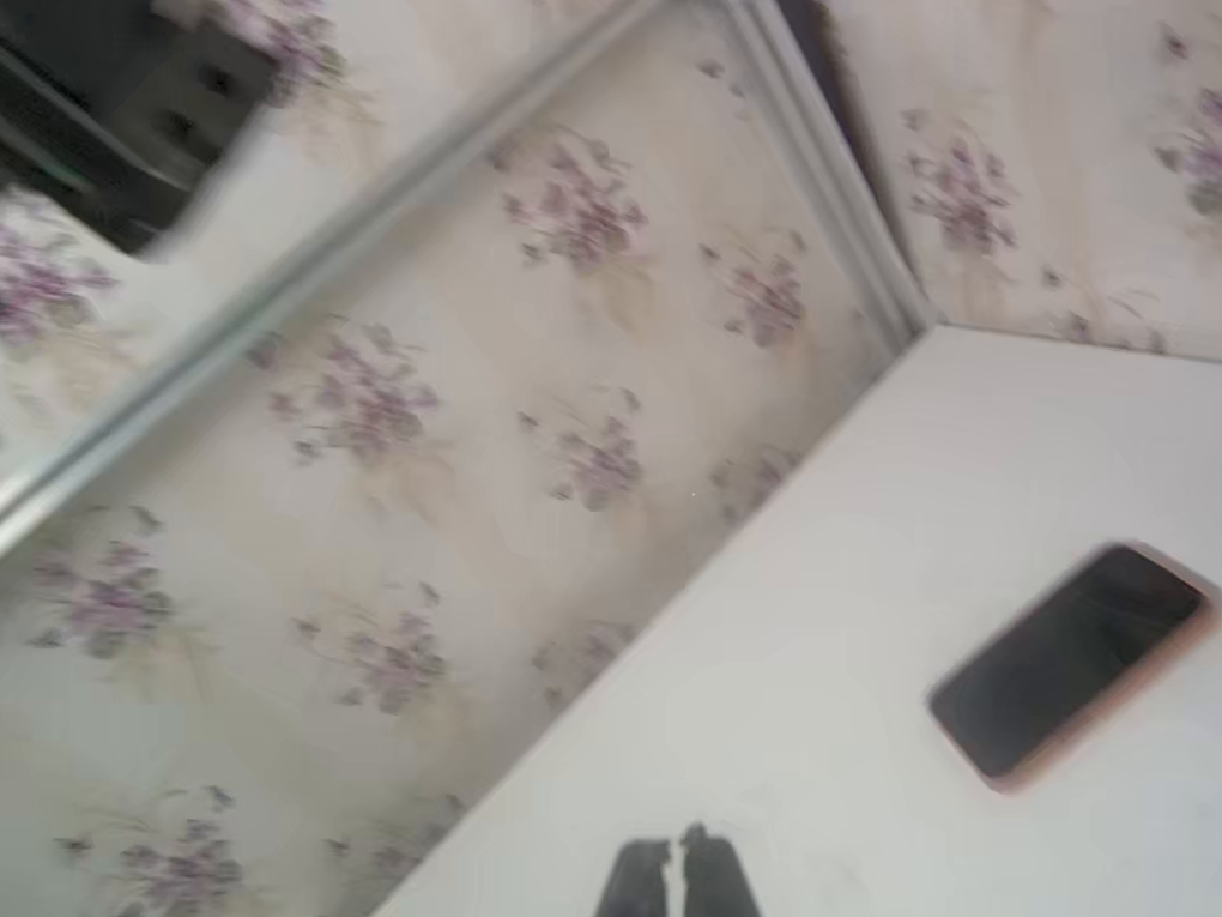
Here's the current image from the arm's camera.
Tell me if the pink-rimmed phone at pixel (1070,661) is wider than 4 in. nope
How long would the pink-rimmed phone at pixel (1070,661) be if I held it up to a ruler? Reply in plain English. I'd say 6.1 in.
